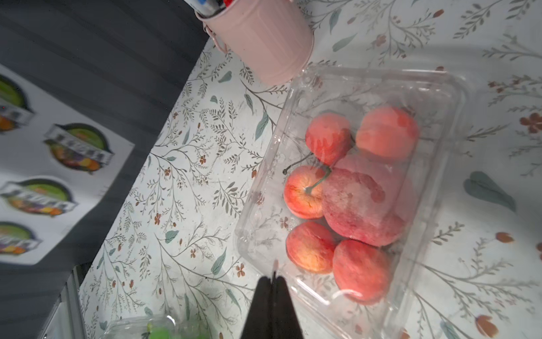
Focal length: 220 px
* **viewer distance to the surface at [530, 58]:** 161 mm
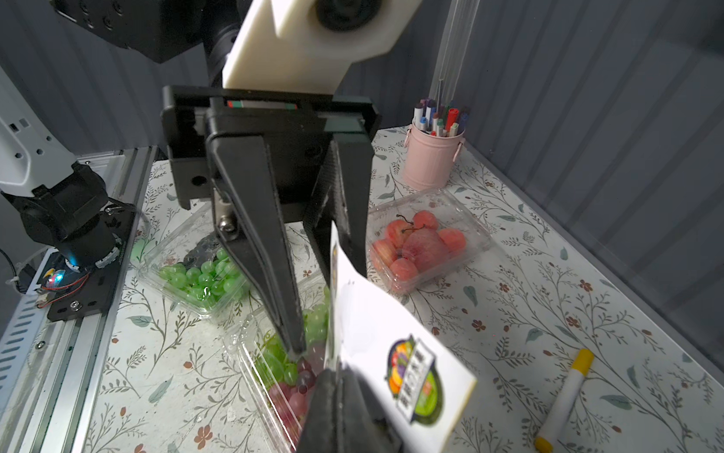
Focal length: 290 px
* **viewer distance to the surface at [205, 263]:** 381 mm
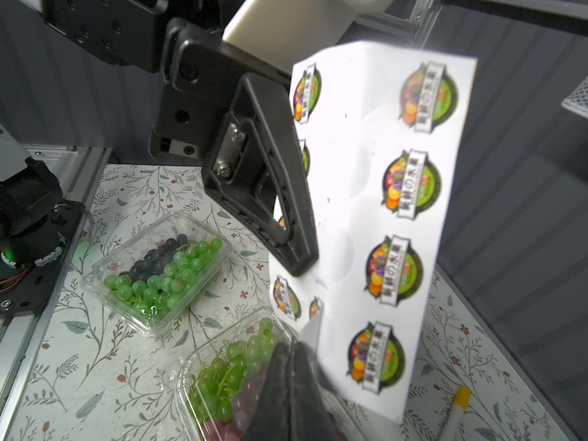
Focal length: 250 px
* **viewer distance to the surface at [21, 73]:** 471 mm
